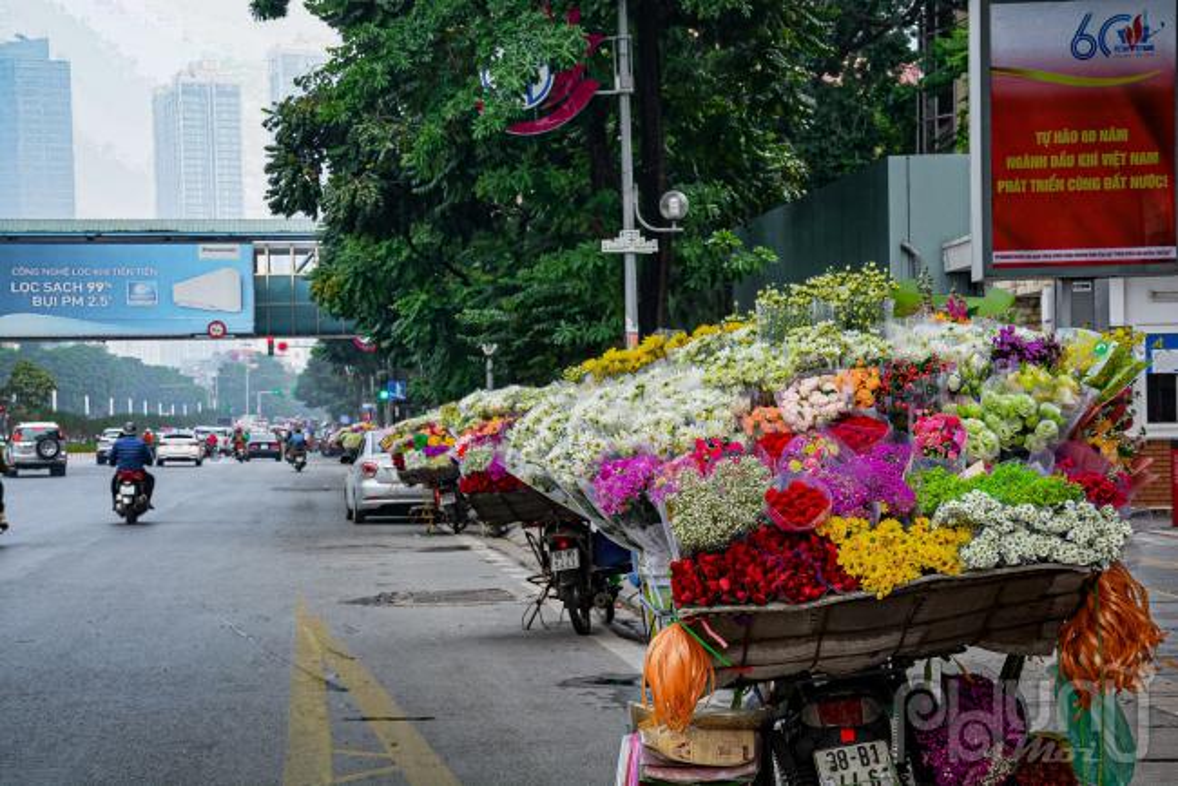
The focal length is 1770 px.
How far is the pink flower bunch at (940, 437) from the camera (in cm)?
556.2
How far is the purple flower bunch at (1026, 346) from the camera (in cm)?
586.3
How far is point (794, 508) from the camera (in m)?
5.258
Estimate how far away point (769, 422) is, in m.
5.816
